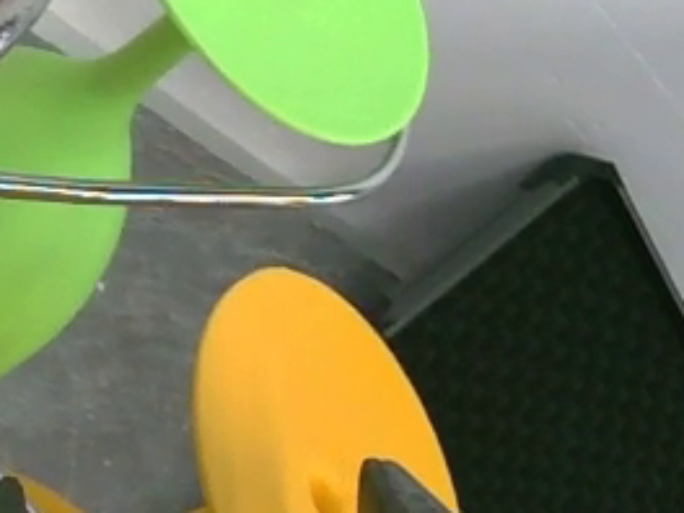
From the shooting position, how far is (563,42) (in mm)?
655

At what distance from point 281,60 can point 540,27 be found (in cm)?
48.0

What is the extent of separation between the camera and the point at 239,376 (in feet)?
0.570

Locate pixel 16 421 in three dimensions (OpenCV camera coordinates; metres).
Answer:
(-0.161, 0.081, 0.537)

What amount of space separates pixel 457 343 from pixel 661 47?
207 millimetres

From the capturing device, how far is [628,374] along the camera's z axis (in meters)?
0.773

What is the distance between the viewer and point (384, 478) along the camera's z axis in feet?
0.438

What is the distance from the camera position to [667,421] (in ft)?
2.606

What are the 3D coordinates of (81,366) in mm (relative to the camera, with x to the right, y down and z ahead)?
(-138, 58, 579)

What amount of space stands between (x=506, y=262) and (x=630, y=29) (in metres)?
0.156

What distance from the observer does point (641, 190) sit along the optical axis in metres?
0.783

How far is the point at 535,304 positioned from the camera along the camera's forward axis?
0.730 metres

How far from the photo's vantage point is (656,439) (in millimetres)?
795

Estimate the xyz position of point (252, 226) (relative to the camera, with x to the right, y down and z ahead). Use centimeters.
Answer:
(-5.9, -1.8, 72.3)

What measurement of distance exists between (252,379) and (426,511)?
62 mm

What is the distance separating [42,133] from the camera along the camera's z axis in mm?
238
